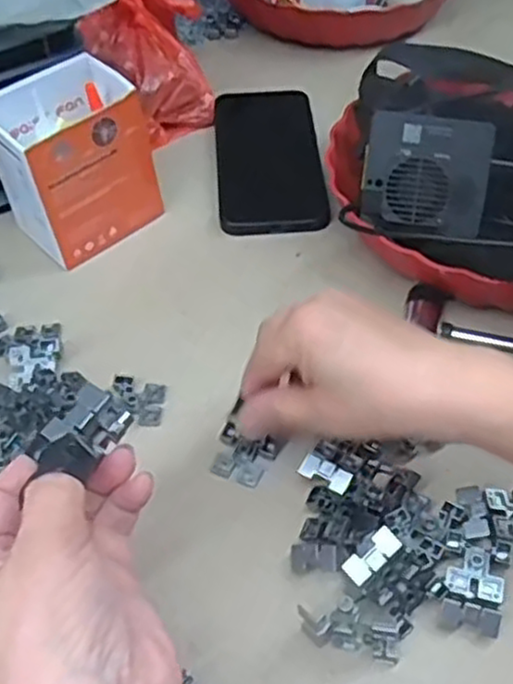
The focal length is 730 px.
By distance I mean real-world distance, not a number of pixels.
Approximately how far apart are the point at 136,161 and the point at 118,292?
89mm

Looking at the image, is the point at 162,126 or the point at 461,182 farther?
the point at 162,126

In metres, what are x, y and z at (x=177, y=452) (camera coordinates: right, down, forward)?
(-0.044, 0.061, 0.412)

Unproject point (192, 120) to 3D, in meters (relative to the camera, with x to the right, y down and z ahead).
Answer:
(-0.051, -0.179, 0.601)

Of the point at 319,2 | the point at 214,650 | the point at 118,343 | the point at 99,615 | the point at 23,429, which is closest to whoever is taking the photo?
the point at 99,615

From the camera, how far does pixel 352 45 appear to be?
2.197 feet

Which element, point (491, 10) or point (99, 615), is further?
point (491, 10)

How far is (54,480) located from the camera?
259 mm

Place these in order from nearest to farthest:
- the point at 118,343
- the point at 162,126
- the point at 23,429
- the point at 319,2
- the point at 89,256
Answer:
the point at 23,429, the point at 118,343, the point at 89,256, the point at 162,126, the point at 319,2

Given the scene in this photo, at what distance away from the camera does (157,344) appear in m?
0.46

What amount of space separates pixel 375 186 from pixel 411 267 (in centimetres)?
5.7

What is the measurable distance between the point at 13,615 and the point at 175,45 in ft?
1.60

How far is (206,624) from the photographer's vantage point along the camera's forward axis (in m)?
0.35

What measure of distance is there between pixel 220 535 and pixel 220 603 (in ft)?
0.12

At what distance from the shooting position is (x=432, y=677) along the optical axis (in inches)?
12.87

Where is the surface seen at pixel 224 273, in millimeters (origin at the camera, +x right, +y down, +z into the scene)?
(-21, -47, 503)

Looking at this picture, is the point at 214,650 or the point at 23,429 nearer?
the point at 214,650

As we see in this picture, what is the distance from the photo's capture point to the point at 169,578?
368 millimetres

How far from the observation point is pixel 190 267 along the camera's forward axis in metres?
0.51

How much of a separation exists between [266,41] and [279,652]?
0.55 metres

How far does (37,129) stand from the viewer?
1.584 feet

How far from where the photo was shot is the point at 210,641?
1.128 feet

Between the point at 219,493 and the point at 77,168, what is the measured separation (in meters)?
0.22
